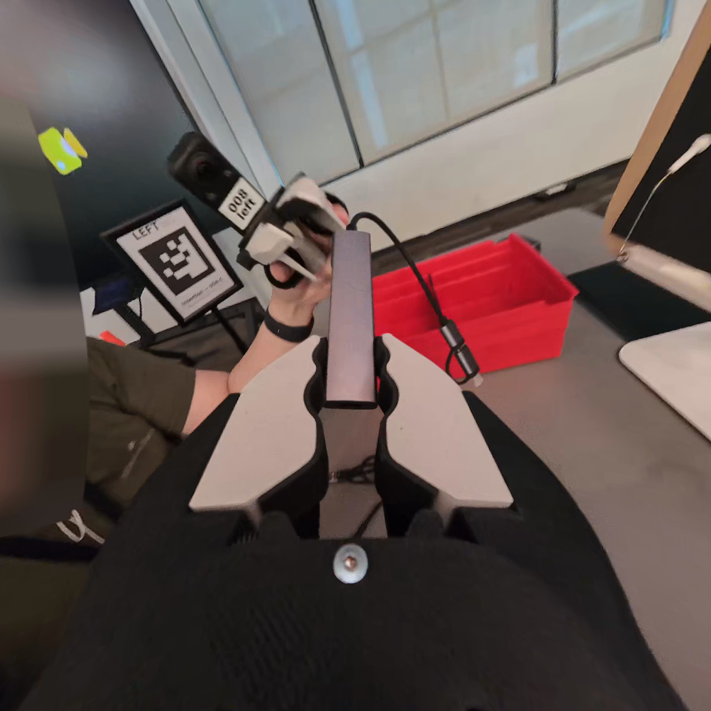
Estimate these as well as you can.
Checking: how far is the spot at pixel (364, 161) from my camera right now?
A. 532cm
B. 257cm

B

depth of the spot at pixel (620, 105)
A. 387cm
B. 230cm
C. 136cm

B

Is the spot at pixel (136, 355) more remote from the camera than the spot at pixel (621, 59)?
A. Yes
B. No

B

